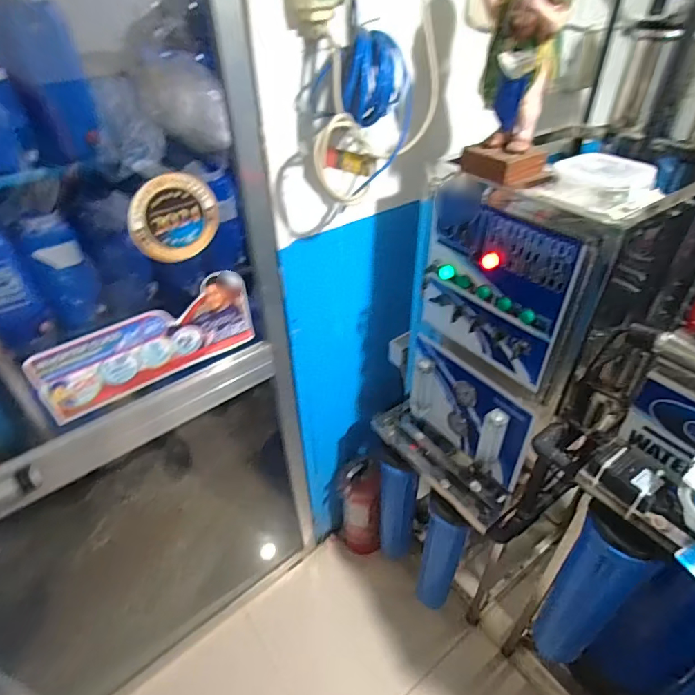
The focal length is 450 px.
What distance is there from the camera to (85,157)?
4.471 feet

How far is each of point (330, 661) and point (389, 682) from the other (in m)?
0.181

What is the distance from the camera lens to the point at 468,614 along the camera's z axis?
1428 mm

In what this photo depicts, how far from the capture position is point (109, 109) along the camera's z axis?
1342 millimetres

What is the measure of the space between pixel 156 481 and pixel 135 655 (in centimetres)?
59.1

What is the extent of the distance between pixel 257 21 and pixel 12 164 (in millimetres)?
985

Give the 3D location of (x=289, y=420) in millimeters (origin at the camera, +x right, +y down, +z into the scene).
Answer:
(-155, 195, 1217)

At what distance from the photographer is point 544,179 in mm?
793

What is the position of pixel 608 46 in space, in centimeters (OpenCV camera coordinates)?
(57.9, -66.8, 100.7)

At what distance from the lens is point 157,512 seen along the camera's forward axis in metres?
1.800

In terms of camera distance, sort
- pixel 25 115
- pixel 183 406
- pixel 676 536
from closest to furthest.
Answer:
pixel 676 536 → pixel 183 406 → pixel 25 115

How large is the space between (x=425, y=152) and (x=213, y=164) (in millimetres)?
778

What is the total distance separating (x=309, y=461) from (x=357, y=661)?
61.1 centimetres

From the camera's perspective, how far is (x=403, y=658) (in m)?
1.372

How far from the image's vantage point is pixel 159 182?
0.727 metres

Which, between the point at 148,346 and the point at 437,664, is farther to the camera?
the point at 437,664

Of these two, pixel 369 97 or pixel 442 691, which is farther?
pixel 442 691

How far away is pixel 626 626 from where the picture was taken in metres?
1.152

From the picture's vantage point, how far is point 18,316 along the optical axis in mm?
1428

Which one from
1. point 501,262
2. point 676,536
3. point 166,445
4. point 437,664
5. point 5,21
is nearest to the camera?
point 676,536

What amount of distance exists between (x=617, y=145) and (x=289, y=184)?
0.788 meters

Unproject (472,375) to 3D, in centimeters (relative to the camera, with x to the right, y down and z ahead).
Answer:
(27.8, 6.2, 101.1)

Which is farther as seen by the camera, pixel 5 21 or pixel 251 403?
pixel 251 403
